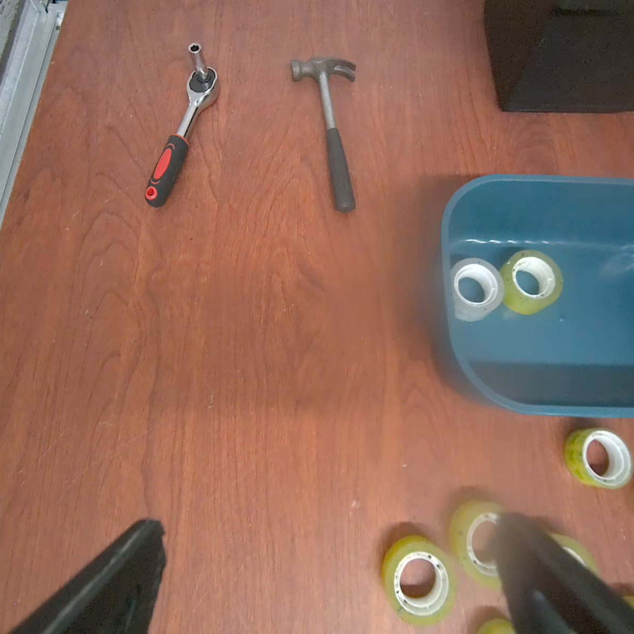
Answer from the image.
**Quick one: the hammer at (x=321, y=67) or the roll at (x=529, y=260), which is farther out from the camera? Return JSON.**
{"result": "hammer"}

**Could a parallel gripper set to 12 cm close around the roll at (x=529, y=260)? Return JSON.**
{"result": true}

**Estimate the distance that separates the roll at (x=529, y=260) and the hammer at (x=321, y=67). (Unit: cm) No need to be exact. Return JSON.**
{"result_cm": 27}

